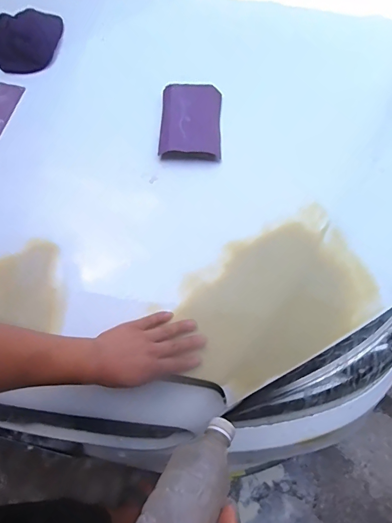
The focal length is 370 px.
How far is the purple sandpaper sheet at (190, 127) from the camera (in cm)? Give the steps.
Edge pixels: (190, 84), (190, 160)
Real span ≈ 12.8 cm
Span in pixels = 160 - 84 = 76 px
Depth = focal length · real span / span in pixels = 370 · 12.8 / 76 = 62.3 cm
